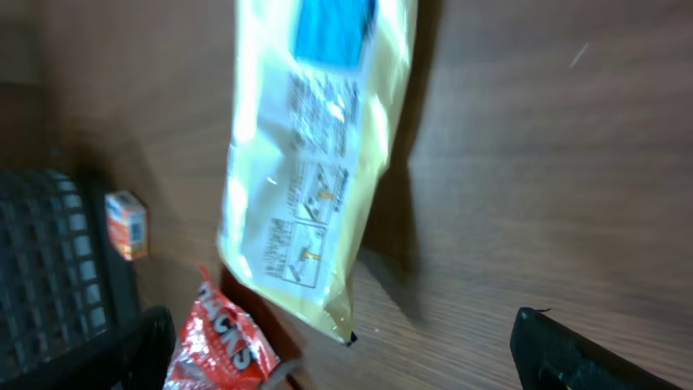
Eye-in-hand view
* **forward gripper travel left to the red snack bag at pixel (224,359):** 13.5 cm
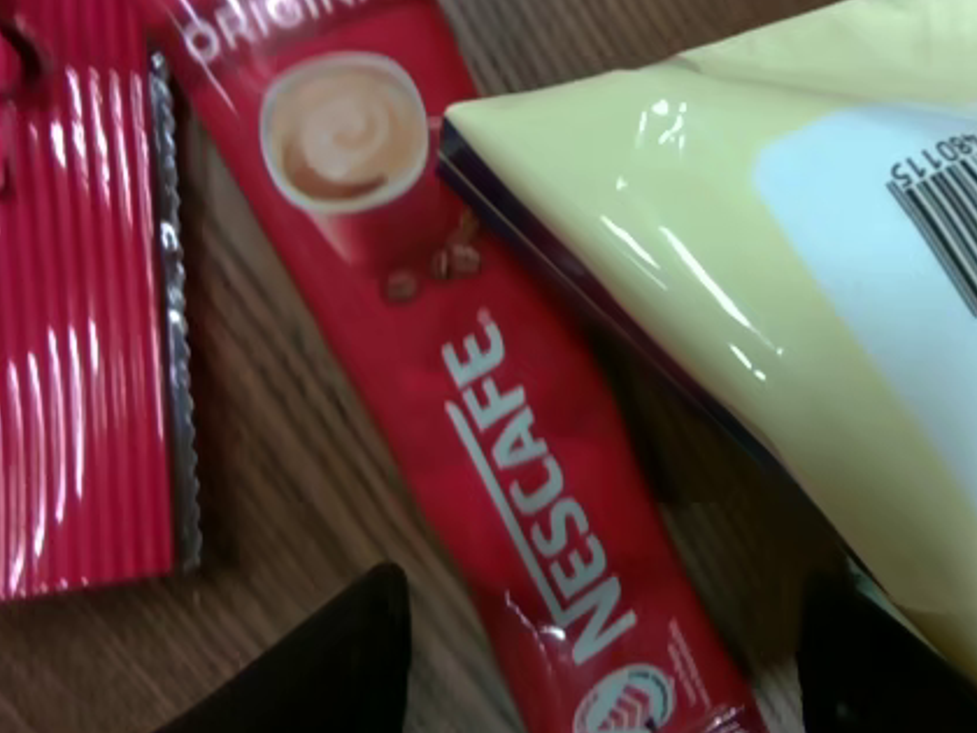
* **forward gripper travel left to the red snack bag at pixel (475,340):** 1.1 cm
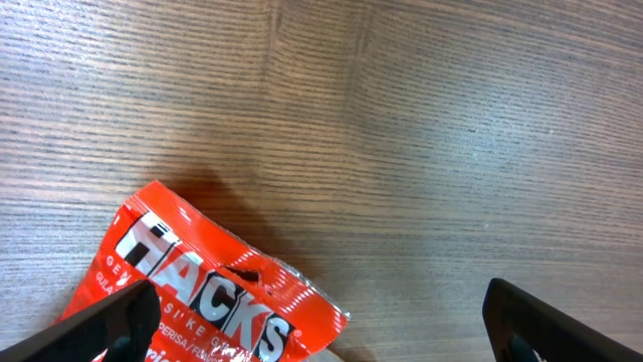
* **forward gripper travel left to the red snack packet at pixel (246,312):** 3.0 cm
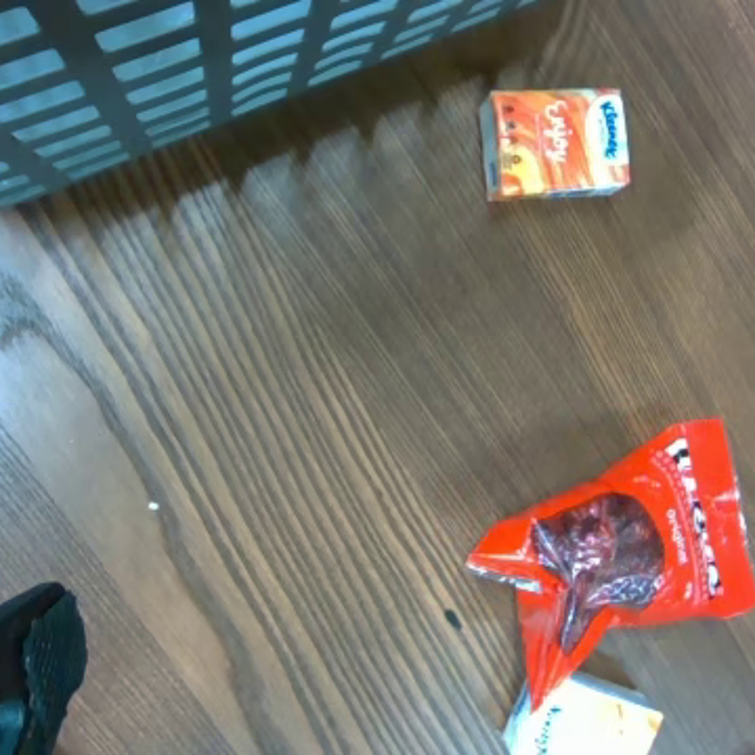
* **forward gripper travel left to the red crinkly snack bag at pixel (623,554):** 19.9 cm
